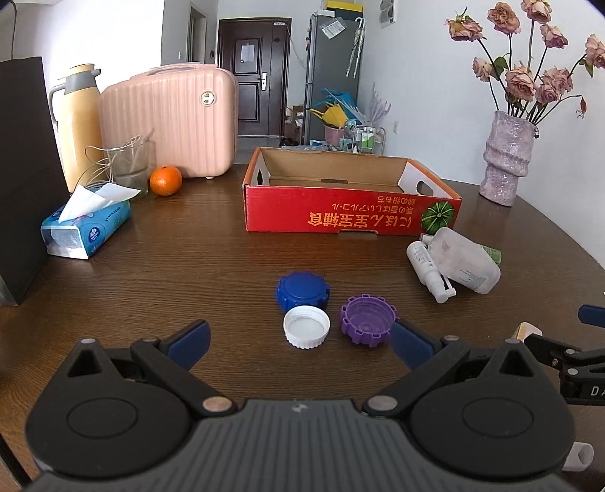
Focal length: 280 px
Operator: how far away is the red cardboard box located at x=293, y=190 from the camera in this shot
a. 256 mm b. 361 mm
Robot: b.
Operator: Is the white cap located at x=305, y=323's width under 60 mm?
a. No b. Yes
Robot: b.
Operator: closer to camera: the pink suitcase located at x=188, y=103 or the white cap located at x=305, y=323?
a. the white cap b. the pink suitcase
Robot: a.
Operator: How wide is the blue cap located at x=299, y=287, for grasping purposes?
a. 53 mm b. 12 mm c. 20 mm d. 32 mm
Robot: a.
